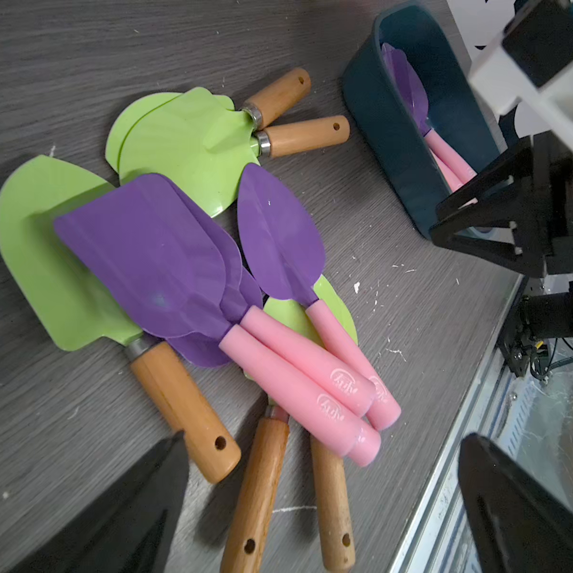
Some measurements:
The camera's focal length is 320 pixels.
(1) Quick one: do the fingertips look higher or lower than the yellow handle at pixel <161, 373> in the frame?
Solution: Lower.
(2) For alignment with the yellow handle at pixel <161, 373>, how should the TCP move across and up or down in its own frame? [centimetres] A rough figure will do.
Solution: Left: 8 cm / down: 4 cm.
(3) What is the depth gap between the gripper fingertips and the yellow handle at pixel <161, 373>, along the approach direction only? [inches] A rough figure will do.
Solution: 3 in.
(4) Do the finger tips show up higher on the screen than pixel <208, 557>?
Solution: Yes.
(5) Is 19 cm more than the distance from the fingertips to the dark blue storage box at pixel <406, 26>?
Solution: No.
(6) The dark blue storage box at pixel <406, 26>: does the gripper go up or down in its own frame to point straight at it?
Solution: Up.
